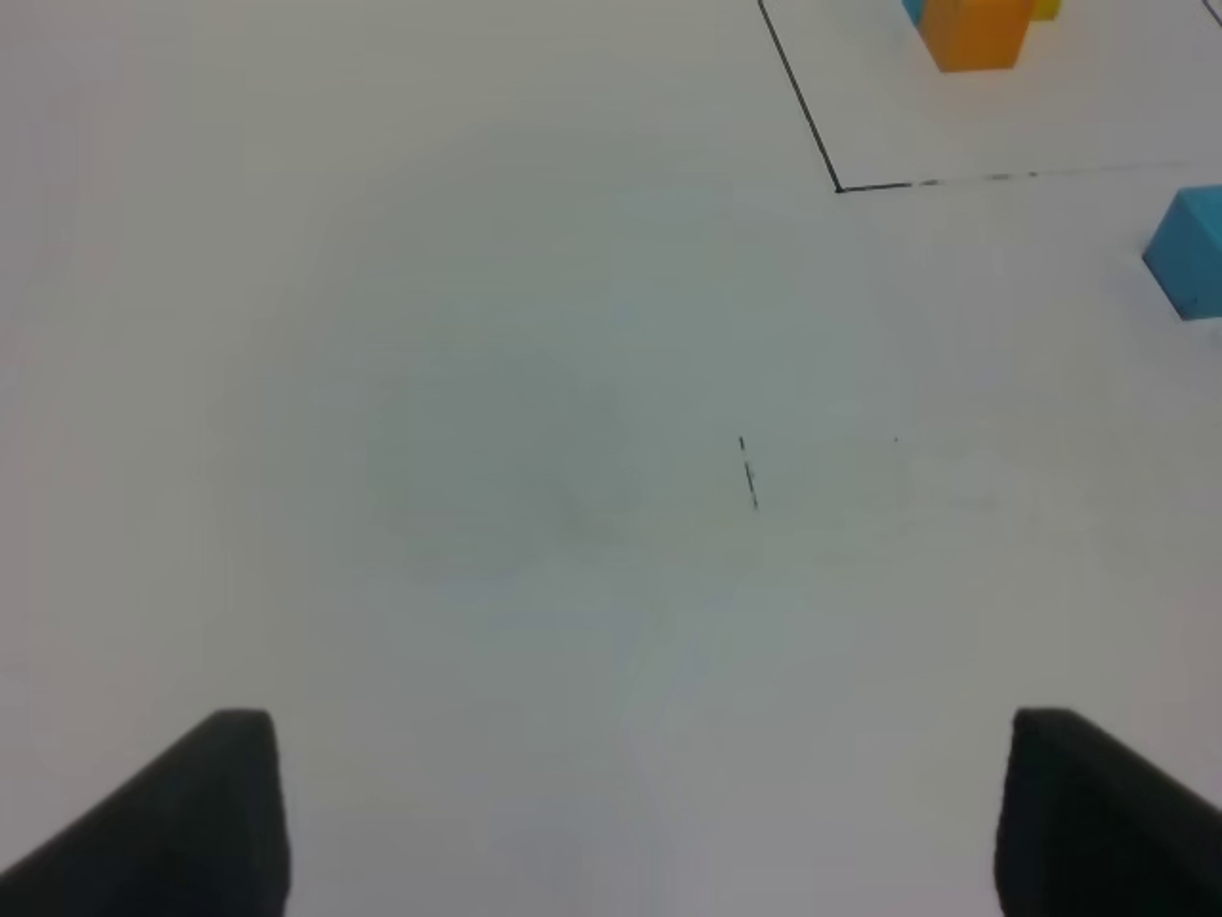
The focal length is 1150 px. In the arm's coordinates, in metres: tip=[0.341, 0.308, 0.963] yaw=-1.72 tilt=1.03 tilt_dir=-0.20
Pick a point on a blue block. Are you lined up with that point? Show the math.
Blue block: at (1186, 249)
Where the gripper would land if it went straight down: below the image
Error right in the image ~ 0.252 m
Error up in the image ~ 0.305 m
Image right, in the arm's axes = (cos(yaw), sin(yaw)) = (cos(-1.72), sin(-1.72)) = (-0.149, -0.989)
Image up, in the arm's axes = (-sin(yaw), cos(yaw)) = (0.989, -0.149)
Move = error right * image right + error up * image up = 0.252 * (-0.149, -0.989) + 0.305 * (0.989, -0.149) = (0.264, -0.295) m
Target = tip + move = (0.341, 0.308) + (0.264, -0.295) = (0.605, 0.013) m
Length of the move = sqrt(0.264**2 + (-0.295)**2) = 0.396 m
Lined up (within 0.02 m)? 0.396 >= 0.02, so no
